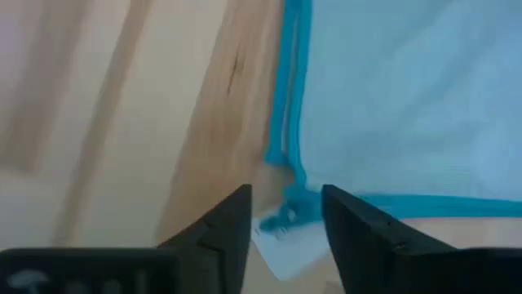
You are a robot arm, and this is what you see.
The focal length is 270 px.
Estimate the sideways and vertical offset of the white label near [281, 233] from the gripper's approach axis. 1 millimeter to the left / 31 millimeters down
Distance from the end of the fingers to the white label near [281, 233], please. 34 millimeters
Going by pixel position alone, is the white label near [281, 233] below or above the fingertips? below
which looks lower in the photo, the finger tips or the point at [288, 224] the point at [288, 224]
